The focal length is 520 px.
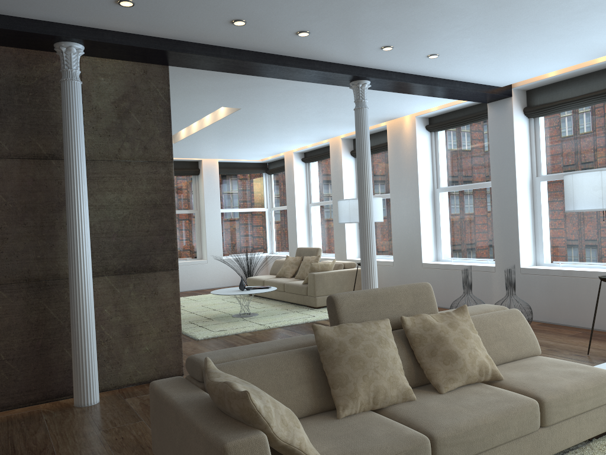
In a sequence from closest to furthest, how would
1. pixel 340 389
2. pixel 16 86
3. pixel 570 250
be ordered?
pixel 340 389
pixel 16 86
pixel 570 250

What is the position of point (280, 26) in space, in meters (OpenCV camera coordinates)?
(-0.18, -1.65, 4.32)

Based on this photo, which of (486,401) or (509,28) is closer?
(486,401)

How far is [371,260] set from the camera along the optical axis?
570 centimetres

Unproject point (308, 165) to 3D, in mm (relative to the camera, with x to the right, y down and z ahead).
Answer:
(113, -1391, 11801)

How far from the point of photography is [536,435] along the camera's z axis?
2.76m

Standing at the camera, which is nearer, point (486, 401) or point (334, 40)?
point (486, 401)

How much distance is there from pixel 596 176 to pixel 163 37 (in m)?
3.98

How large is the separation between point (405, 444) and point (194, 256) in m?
10.5

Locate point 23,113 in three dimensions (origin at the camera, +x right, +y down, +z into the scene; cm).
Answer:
(-228, -93, 427)

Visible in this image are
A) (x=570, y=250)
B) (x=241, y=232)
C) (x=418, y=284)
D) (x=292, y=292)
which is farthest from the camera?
(x=241, y=232)

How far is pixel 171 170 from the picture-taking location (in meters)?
4.90

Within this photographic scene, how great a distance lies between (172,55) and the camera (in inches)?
181

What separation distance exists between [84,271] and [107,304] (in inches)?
19.6

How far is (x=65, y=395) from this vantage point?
4.39m

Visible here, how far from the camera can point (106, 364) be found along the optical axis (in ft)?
15.0

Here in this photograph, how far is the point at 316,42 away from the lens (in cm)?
473

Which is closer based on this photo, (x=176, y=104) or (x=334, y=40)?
(x=334, y=40)

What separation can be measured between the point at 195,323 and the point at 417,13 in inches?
205

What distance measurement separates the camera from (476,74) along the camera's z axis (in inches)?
239

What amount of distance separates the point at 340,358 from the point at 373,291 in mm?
592

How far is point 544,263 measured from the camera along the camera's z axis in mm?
6876

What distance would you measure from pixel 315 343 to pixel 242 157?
31.4ft
